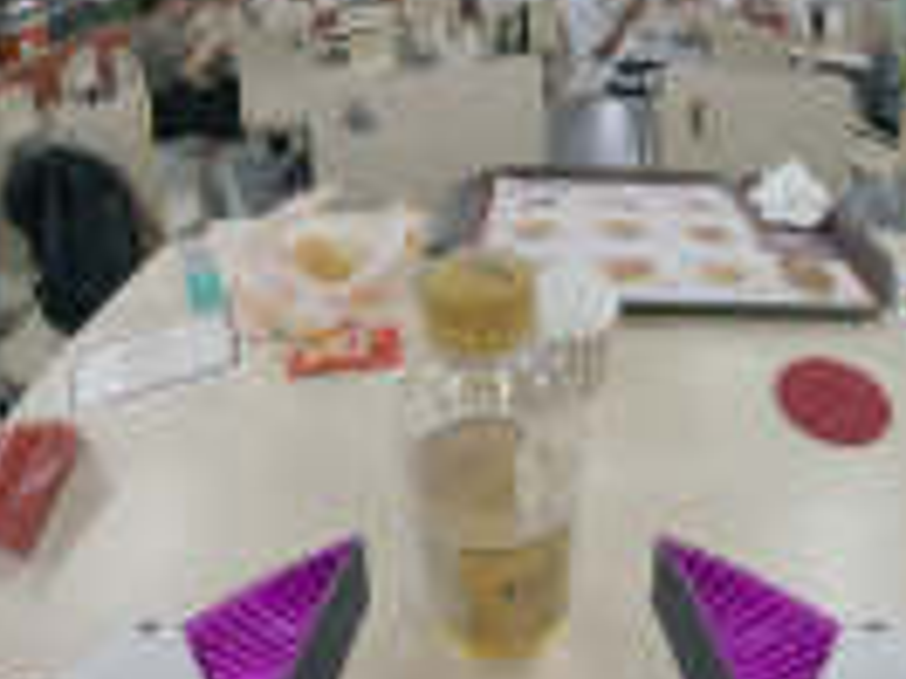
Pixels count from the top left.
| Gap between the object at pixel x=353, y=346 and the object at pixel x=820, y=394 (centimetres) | 26.7 cm |
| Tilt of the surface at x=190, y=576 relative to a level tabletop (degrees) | 0° |
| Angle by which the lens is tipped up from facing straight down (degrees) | 54° |
